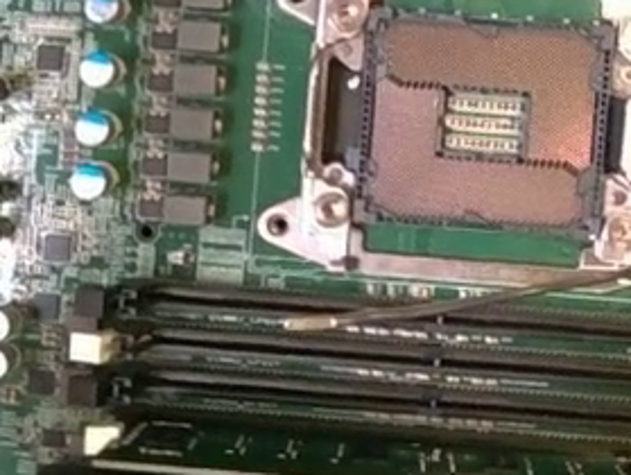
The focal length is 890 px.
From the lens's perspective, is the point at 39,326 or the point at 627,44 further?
the point at 39,326

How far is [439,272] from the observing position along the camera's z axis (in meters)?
0.217

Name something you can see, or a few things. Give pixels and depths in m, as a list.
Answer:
- ram (249, 444): 0.210 m
- socket (476, 116): 0.212 m

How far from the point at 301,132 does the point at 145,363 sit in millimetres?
68

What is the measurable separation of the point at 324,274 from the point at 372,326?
0.017 m

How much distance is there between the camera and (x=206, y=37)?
0.210 m

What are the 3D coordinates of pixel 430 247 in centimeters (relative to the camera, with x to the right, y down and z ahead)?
(2.8, 0.2, 21.6)

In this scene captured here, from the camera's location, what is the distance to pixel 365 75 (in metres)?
0.211

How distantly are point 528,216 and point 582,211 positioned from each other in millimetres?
13

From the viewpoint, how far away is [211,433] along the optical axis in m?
0.215

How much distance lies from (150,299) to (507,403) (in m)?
0.090

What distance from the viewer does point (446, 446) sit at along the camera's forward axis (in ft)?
0.719

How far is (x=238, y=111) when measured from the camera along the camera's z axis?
21.8 centimetres

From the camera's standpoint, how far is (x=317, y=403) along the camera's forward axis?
22.2cm

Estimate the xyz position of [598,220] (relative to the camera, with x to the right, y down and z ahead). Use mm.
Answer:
(68, -4, 209)

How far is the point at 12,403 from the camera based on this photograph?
23.0 cm
